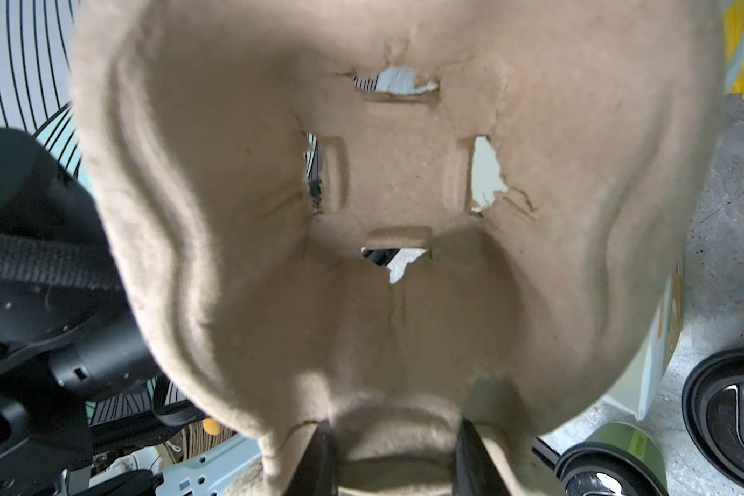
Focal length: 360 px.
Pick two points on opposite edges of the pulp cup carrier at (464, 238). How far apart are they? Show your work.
Real span ≈ 10.6 cm
Endpoints: (108, 238), (686, 238)
Span in the image = 686 − 108 = 578 px
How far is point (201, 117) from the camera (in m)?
0.064
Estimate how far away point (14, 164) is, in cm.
11.8
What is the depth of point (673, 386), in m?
0.360
